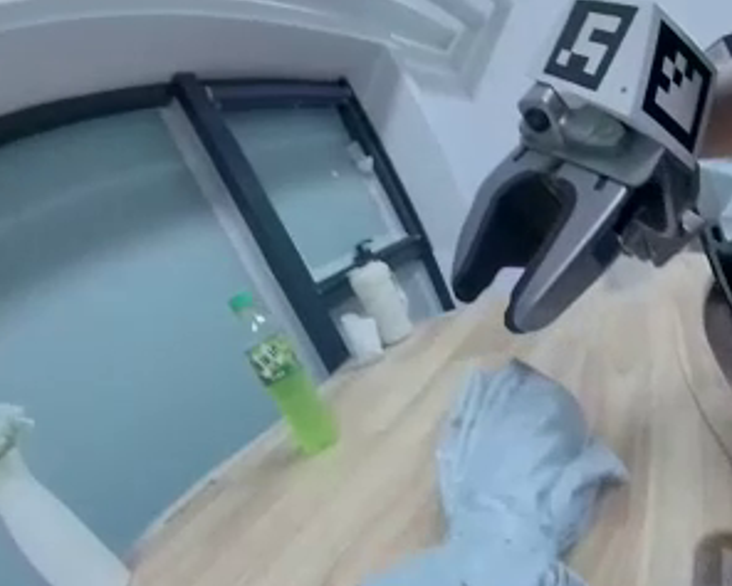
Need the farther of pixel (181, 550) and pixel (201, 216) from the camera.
pixel (201, 216)
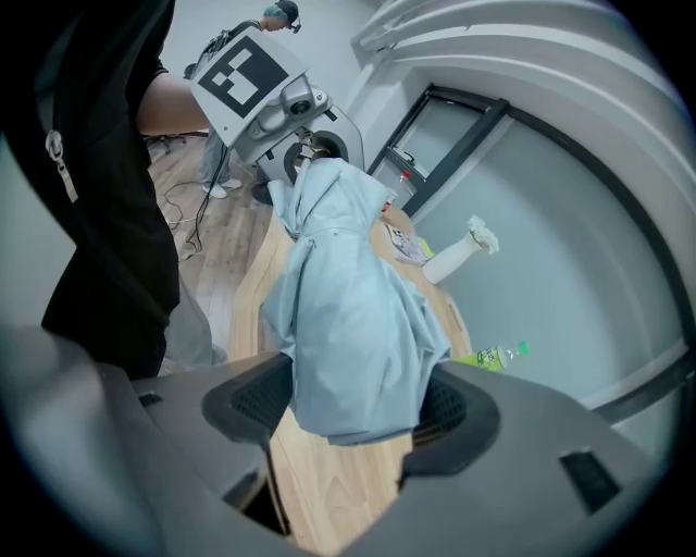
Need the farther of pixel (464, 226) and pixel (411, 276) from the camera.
pixel (464, 226)
